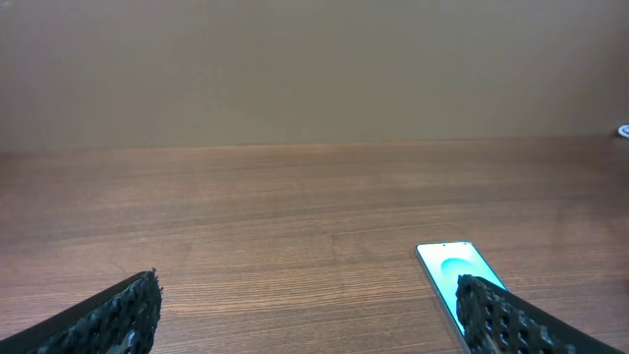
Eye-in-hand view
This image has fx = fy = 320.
> between the spot at pixel (84,336) and the spot at pixel (340,52) which is further from camera
Answer in a sentence.
Comparing how far the spot at pixel (84,336) and the spot at pixel (340,52) are from the camera, the farther is the spot at pixel (340,52).
> How big is the depth gap between the spot at pixel (474,121) and the spot at pixel (153,170)? Answer in a sentence.
The difference in camera distance, the spot at pixel (474,121) minus the spot at pixel (153,170), is 136 millimetres.
> Tell me how far into the scene the spot at pixel (116,142) sits, measured from the camera. Answer in a sentence.
The camera depth at the spot at pixel (116,142) is 582 millimetres.
> What's the depth of the spot at pixel (95,232) in this frame? Answer in a sentence.
From the lens, the spot at pixel (95,232) is about 384 millimetres away.
> Can you tell how far the spot at pixel (100,120) is from the camera? Answer in a sentence.
The spot at pixel (100,120) has a depth from the camera of 558 millimetres.
